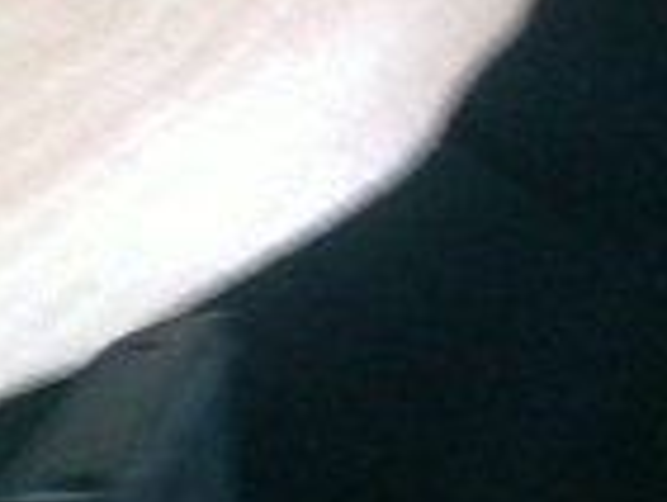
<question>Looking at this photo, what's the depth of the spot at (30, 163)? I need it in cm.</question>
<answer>16.5 cm</answer>
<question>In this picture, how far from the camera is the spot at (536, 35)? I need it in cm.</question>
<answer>18.0 cm</answer>
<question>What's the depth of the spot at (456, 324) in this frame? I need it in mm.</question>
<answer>133 mm</answer>
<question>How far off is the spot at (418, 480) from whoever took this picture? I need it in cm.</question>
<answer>11.3 cm</answer>
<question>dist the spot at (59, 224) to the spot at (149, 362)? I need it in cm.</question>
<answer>7.1 cm</answer>
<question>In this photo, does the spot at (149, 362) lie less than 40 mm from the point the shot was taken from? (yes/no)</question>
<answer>no</answer>
